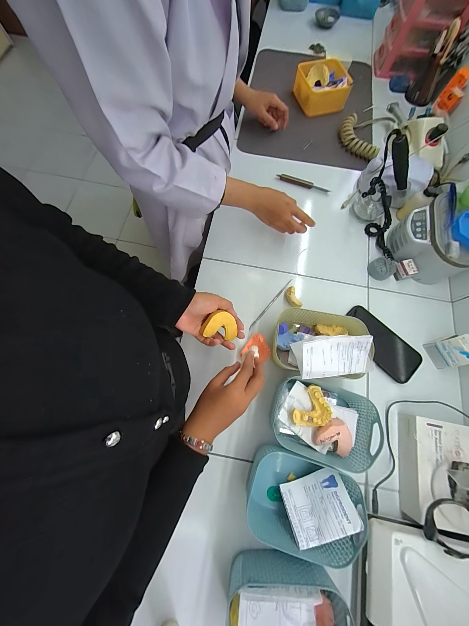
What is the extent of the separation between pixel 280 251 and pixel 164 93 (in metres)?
0.352

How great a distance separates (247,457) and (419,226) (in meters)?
0.594

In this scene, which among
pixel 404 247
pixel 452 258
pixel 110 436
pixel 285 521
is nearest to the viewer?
pixel 110 436

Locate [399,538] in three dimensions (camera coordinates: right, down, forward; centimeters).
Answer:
(24.6, 33.5, 33.4)

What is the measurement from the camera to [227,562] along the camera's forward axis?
37.3 centimetres

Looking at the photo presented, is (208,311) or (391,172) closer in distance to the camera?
(208,311)

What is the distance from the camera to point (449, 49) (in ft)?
1.954

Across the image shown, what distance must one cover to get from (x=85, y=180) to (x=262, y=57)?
1.298 meters

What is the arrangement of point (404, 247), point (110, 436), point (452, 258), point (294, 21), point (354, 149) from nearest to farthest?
point (110, 436) → point (452, 258) → point (404, 247) → point (354, 149) → point (294, 21)

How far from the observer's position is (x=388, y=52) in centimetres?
69.4

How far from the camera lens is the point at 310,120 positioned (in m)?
0.664

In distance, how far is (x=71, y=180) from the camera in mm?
1490

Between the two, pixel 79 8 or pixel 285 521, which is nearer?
pixel 79 8

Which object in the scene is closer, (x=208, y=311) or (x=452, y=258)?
(x=208, y=311)

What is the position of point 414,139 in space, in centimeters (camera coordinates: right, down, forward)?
(47.4, -45.8, 59.1)

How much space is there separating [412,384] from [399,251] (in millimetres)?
291

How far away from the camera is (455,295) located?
1.628ft

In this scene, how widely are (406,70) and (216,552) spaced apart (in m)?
1.358

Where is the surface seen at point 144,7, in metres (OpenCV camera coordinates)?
(-0.095, -0.320, 0.235)

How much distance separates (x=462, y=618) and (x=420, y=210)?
2.227 ft

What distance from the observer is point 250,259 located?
0.560 m

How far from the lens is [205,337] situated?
38.5cm

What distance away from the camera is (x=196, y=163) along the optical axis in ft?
1.249
